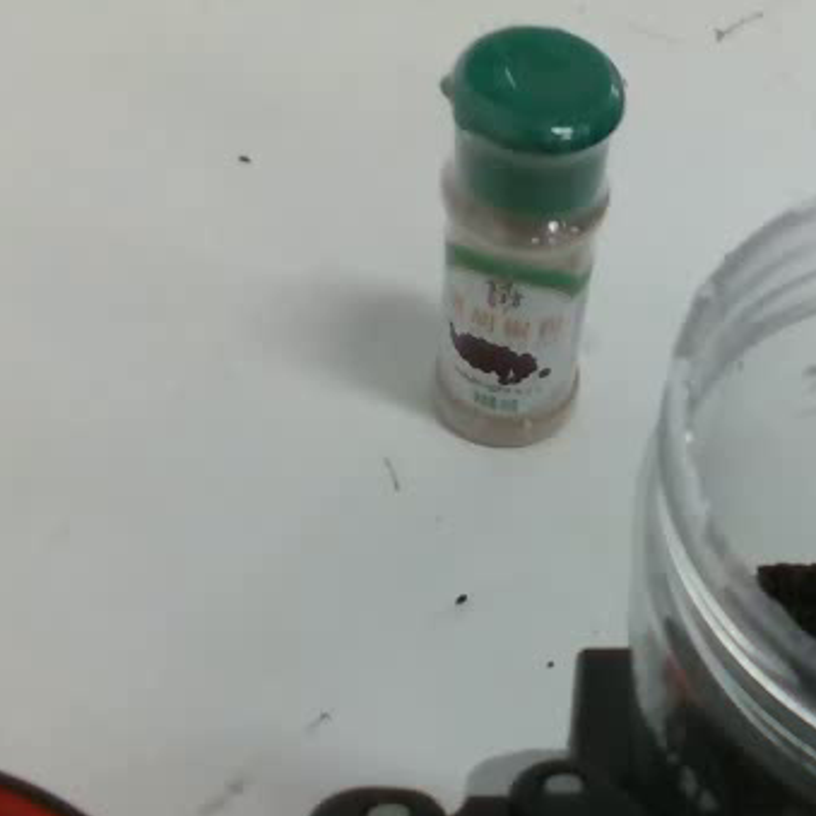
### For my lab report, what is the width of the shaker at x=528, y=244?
Just about 3.4 centimetres.

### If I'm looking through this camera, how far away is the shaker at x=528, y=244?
Somewhere near 32.1 centimetres.

